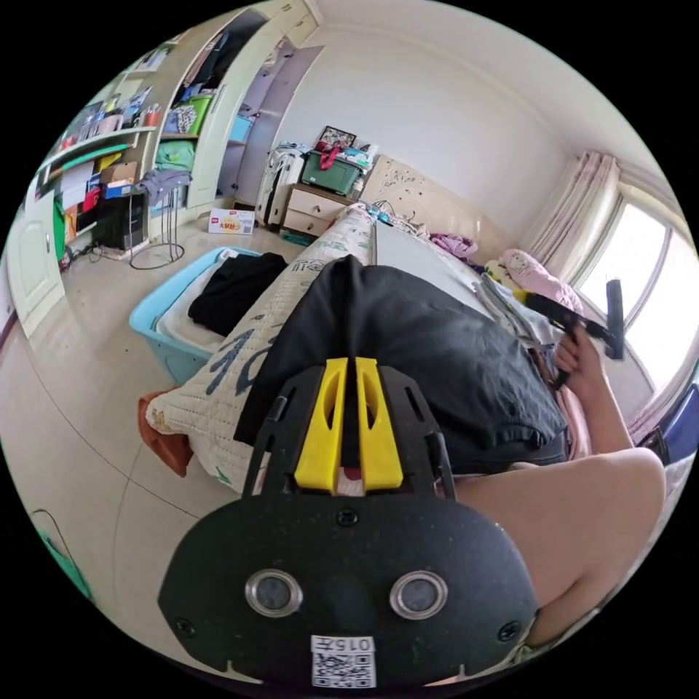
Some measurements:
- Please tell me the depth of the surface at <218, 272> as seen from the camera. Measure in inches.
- Around 22.9 inches.
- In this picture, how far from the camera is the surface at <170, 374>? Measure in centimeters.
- Around 42.9 centimeters.
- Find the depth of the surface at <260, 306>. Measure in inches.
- Around 10.1 inches.
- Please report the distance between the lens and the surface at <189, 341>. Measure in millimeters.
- Around 424 millimeters.
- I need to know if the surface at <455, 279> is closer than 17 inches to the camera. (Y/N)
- N.
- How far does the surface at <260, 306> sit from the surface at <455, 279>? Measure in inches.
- Around 34.9 inches.
